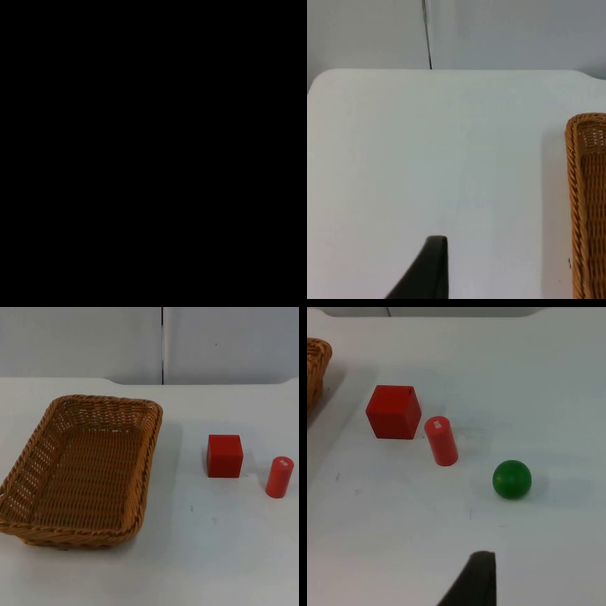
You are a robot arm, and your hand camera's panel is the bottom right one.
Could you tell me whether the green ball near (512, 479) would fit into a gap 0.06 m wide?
yes

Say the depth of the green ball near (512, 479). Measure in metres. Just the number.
0.455

